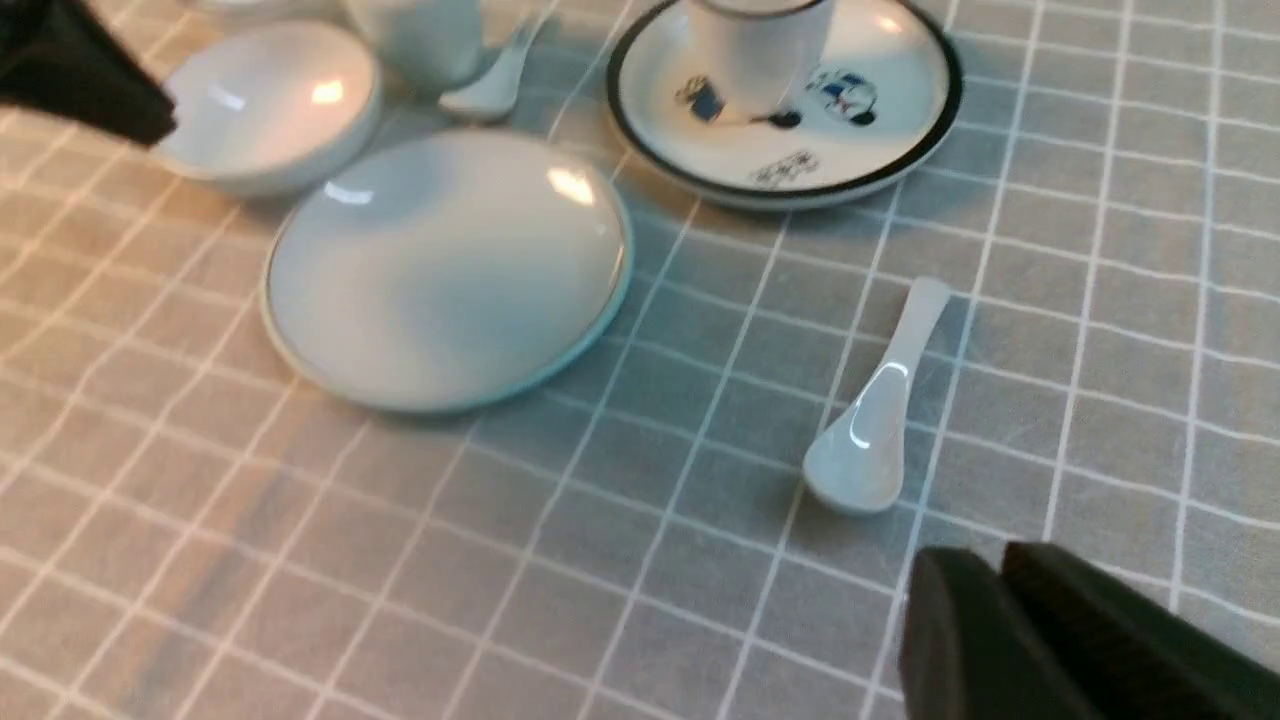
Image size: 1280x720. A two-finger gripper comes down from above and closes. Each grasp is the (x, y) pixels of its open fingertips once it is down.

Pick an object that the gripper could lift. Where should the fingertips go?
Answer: [[835, 383], [932, 409]]

